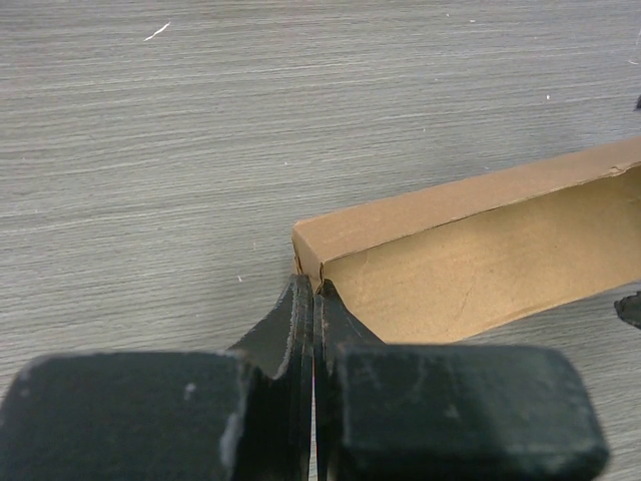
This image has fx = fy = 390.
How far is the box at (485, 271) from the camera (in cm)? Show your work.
Physical size: about 6.5 cm
Endpoints: (463, 180), (498, 324)
Apparent size = sqrt((498 - 463)^2 + (324 - 180)^2) = 148 px
Distance = focal length * physical size / apparent size = 390 * 6.5 / 148 = 17.1 cm
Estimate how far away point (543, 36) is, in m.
0.333
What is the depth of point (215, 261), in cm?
24.5
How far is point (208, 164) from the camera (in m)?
0.265
